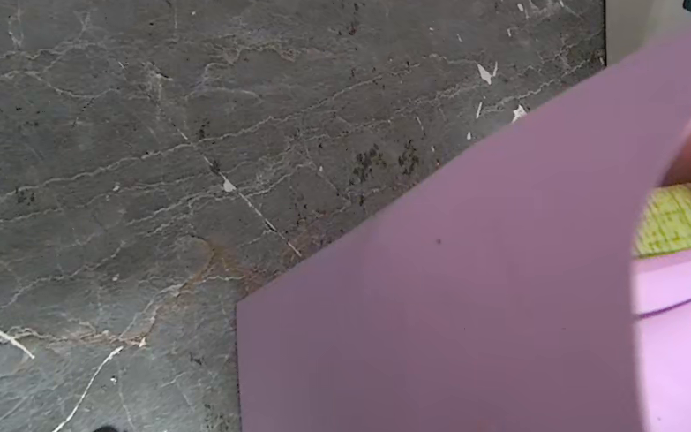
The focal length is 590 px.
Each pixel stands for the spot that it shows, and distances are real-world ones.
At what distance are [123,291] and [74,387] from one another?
2.9 centimetres

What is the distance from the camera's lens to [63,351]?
19.2cm

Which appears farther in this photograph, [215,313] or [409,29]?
[409,29]

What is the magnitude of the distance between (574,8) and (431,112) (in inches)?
4.21

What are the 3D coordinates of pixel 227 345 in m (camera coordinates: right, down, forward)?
(-0.040, 0.039, 0.210)

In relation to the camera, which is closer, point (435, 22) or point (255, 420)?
point (255, 420)

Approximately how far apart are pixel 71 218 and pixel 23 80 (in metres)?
0.045

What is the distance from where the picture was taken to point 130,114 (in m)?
0.205

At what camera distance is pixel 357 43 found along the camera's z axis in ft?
0.790

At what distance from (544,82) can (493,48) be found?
0.031 meters

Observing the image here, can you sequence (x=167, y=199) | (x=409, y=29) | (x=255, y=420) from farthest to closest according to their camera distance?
(x=409, y=29) > (x=167, y=199) > (x=255, y=420)

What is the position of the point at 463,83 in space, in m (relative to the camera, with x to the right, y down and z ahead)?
(0.054, -0.057, 0.259)

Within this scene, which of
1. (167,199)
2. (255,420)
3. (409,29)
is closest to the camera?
(255,420)

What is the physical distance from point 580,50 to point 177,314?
0.726 ft

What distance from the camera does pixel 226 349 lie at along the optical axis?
21.0 centimetres

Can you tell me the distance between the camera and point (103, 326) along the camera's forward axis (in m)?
0.197

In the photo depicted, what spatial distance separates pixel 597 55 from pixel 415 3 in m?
0.106

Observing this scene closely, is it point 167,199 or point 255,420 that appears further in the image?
point 167,199

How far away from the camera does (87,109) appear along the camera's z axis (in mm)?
200

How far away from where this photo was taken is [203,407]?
0.677 feet

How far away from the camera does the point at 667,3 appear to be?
0.270 metres

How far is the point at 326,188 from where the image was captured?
230mm

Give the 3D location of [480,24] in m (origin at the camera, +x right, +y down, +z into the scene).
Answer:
(0.064, -0.085, 0.266)
